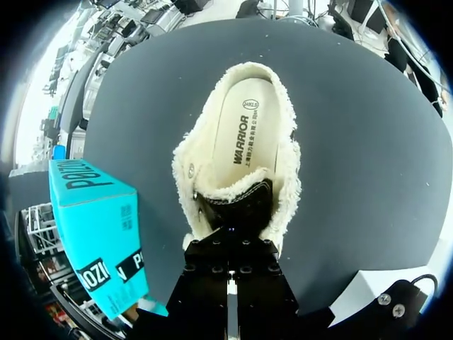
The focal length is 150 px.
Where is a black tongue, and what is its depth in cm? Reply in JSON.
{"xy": [248, 214], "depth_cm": 10.5}
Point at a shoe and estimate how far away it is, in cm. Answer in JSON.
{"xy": [236, 163], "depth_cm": 15.4}
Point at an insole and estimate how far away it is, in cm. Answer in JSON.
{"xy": [245, 146], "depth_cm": 15.0}
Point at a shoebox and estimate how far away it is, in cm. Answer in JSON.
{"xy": [102, 196], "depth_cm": 16.0}
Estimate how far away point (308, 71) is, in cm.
14.5
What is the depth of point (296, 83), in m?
0.152
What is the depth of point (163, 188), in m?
0.214
